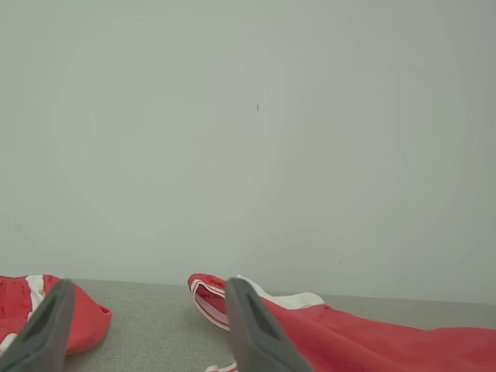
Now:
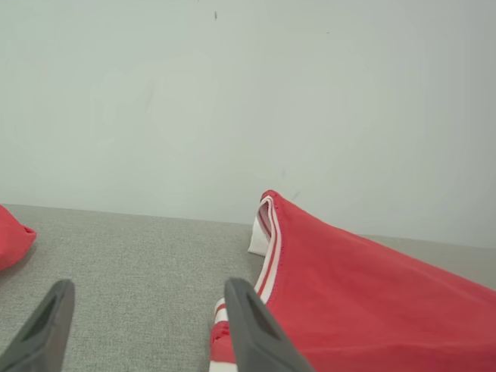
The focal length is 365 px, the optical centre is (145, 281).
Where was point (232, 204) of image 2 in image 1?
[280, 271]
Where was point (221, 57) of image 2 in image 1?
[263, 142]
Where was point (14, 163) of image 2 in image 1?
[76, 239]
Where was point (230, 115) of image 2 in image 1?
[274, 191]
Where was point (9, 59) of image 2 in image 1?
[75, 153]
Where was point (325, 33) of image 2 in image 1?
[359, 116]
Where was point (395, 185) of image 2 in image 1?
[441, 247]
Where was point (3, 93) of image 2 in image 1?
[69, 181]
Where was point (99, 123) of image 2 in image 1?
[153, 203]
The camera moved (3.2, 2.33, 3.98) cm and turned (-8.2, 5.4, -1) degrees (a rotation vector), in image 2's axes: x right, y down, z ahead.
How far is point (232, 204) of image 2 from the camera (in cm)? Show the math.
In image 1: (280, 271)
Lens distortion: small
With the camera's turn undone = (280, 271) rotated by (8.2, -5.4, 1) degrees = (244, 221)
Disparity in y = 221 - 204 = 17 px
Pixels from centre = 221 - 281 = -60 px
Depth = (focal length * move down - pixels from centre * move ahead) / disparity = (365 * 2.33 - (-60) * 3.98) / 17 = (850.45 - (-238.8)) / 17 = 1089.25 / 17 = 64.1 cm
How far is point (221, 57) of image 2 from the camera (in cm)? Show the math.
In image 1: (263, 142)
Lens distortion: too large to triangulate
Estimated depth ≈ 53.6 cm
